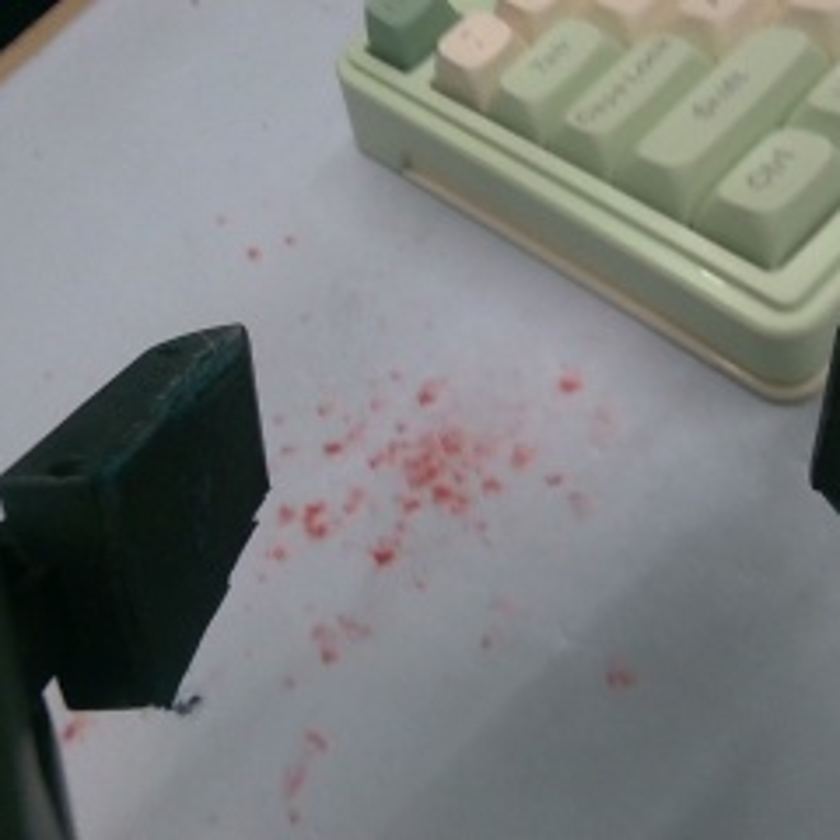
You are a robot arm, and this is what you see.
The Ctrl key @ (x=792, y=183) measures 2.3 centimeters across.
